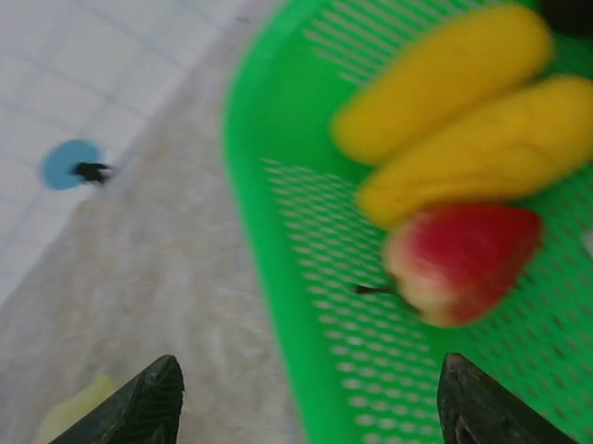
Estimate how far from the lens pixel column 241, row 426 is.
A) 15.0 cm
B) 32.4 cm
B
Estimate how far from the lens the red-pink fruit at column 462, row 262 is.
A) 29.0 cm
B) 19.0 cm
B
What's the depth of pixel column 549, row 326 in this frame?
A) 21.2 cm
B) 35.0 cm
A
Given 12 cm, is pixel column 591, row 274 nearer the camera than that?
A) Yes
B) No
B
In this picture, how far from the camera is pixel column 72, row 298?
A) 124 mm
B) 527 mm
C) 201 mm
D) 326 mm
B
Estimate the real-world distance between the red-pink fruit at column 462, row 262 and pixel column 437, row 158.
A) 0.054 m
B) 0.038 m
A
